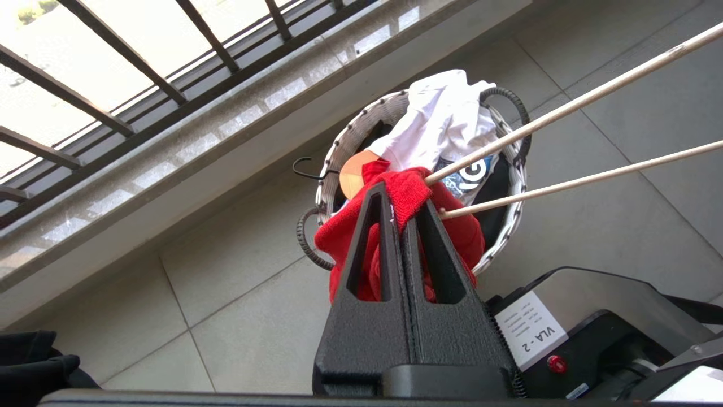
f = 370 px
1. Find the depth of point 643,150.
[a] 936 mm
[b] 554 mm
a
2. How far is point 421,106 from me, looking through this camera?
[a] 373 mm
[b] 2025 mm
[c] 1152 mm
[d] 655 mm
d
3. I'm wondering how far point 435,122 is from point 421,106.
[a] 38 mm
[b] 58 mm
a
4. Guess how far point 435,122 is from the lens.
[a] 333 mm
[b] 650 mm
b
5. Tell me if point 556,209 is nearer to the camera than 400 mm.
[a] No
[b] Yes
a
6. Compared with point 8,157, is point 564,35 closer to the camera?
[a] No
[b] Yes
a
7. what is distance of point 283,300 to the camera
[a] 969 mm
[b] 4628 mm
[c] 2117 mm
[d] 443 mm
a
